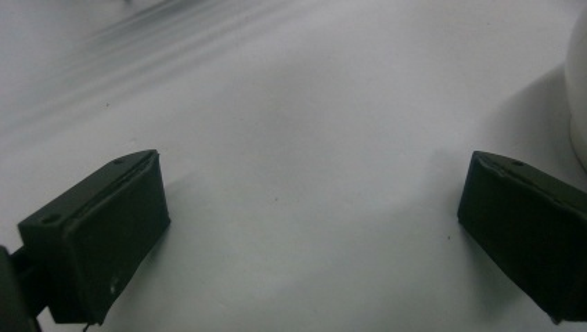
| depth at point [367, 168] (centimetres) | 11 |
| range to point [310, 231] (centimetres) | 10 |
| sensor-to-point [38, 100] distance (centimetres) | 11 |
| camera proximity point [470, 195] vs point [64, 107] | point [470, 195] |
